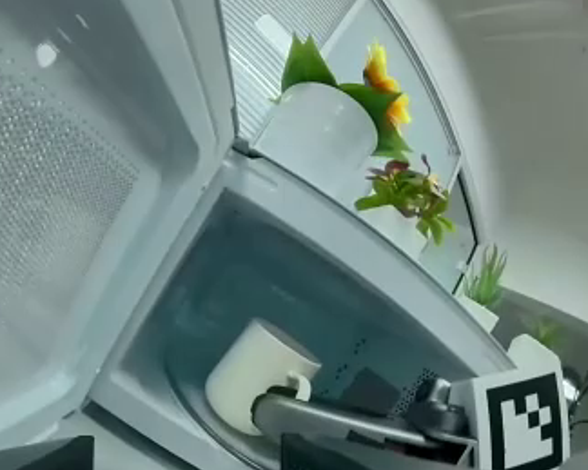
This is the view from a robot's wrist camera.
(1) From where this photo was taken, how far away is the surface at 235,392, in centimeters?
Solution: 21.3
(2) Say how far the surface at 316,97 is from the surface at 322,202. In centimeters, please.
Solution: 10.9
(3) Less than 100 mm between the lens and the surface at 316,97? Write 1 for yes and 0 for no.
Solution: 0
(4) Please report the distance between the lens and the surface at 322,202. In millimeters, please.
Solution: 209
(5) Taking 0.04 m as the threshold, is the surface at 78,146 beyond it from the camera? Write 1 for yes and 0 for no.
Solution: 1
